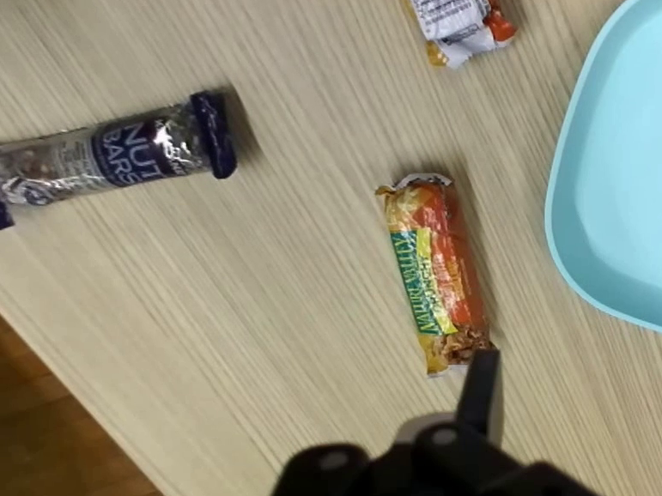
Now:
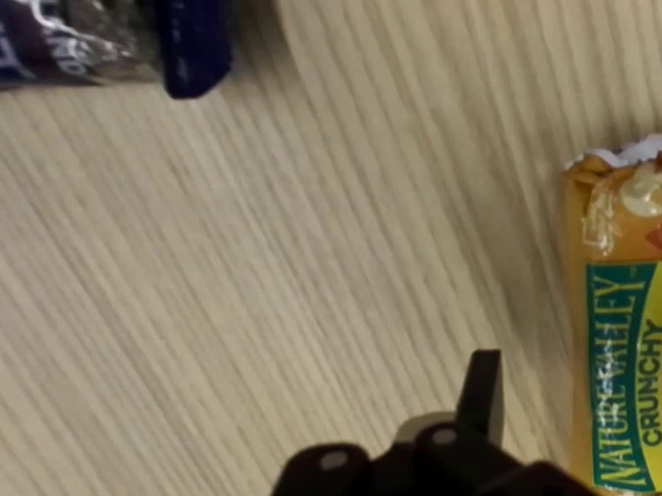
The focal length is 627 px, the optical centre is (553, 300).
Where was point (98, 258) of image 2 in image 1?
[199, 245]
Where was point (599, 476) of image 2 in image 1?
[420, 328]
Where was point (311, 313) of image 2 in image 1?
[290, 263]
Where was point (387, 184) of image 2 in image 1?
[312, 203]
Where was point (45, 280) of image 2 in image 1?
[180, 256]
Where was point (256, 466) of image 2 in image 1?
[279, 337]
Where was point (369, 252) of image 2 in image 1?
[310, 233]
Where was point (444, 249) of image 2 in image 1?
[342, 229]
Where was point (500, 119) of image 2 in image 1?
[354, 170]
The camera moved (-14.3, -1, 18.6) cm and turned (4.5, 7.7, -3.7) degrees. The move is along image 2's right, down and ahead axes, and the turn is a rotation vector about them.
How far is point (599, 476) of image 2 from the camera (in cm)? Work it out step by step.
In image 1: (420, 328)
Lens distortion: small
With the camera's turn undone = (420, 328) rotated by (-4.5, -7.7, 3.7) degrees = (324, 368)
Disparity in x = 324 - 599 = -275 px
Pixels from centre = 324 - 553 = -229 px
Depth = (focal length * move right - pixels from centre * move ahead) / disparity = (627 * (-14.3) - (-229) * 18.6) / (-275) = (-8966.1 - (-4259.4)) / (-275) = -4706.7 / (-275) = 17.1 cm
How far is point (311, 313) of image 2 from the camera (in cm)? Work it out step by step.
In image 1: (290, 263)
Lens distortion: small
With the camera's turn undone = (290, 263) rotated by (-4.5, -7.7, 3.7) degrees = (187, 291)
Disparity in x = 187 - 311 = -124 px
Pixels from centre = 187 - 553 = -366 px
Depth = (focal length * move right - pixels from centre * move ahead) / disparity = (627 * (-14.3) - (-366) * 18.6) / (-124) = (-8966.1 - (-6807.6)) / (-124) = -2158.5 / (-124) = 17.4 cm
